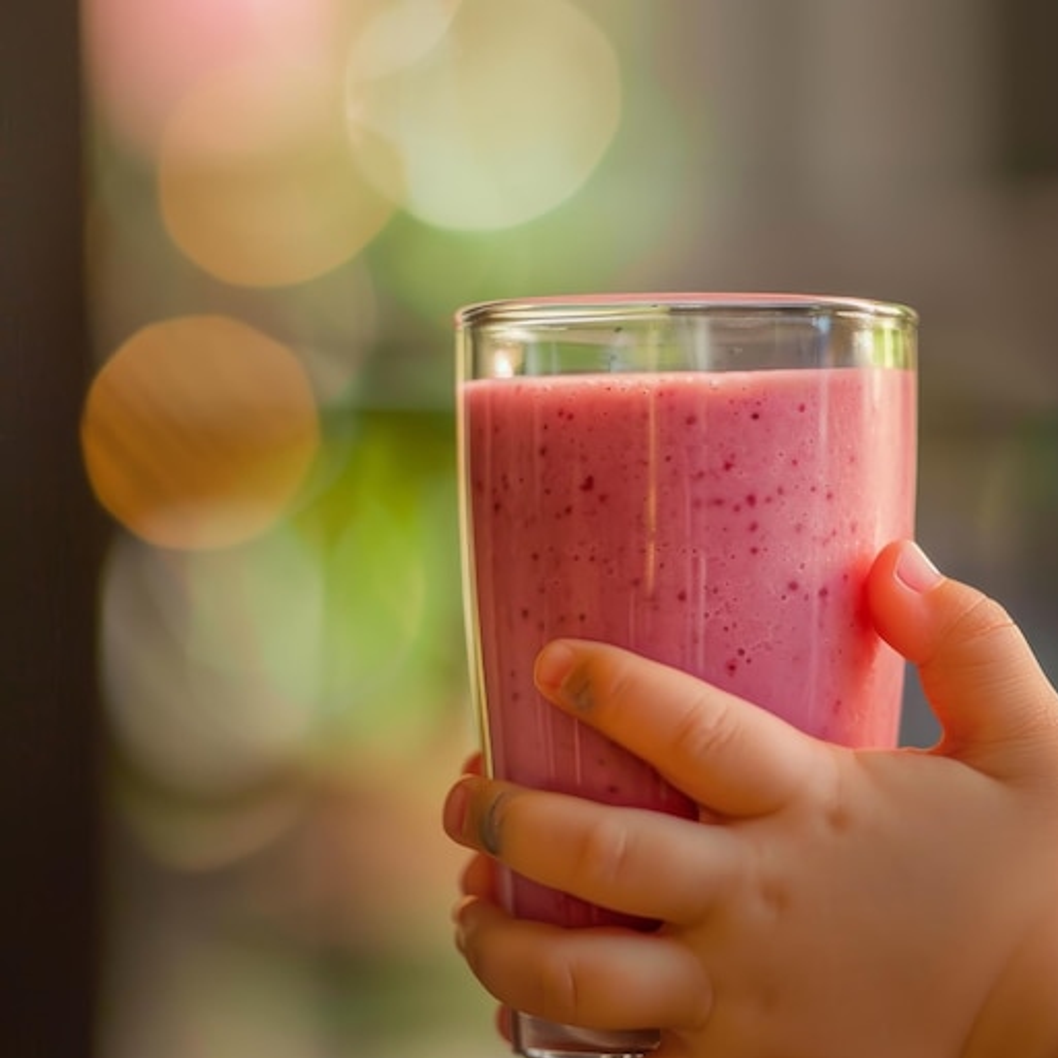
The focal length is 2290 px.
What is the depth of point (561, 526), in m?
0.302
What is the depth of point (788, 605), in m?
0.302
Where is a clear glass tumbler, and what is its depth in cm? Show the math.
Position in the image: (675, 531)
Edges: (526, 1050), (743, 295)
Span in pixels = √((743 - 526)² + (1050 - 295)²) = 786 px
Actual span ≈ 10.4 cm
Distance from the camera = focal length · actual span / span in pixels = 2290 · 10.4 / 786 = 30.3 cm
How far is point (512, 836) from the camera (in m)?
0.304
